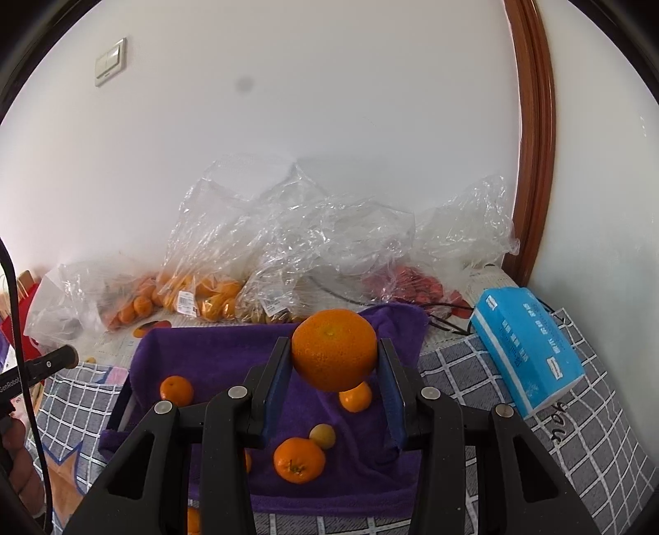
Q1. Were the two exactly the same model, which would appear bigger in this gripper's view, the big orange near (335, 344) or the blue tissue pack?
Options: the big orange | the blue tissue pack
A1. the big orange

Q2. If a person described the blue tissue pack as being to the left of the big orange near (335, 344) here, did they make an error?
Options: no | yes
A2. yes

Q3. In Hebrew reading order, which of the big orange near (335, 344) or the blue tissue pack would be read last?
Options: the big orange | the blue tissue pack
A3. the big orange

